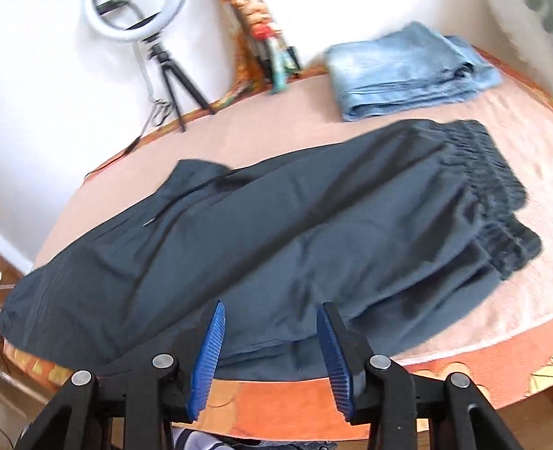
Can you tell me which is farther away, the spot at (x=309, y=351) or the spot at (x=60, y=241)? spot at (x=60, y=241)
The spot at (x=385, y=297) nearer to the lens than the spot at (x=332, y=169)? yes
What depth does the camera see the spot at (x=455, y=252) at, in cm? 16.7
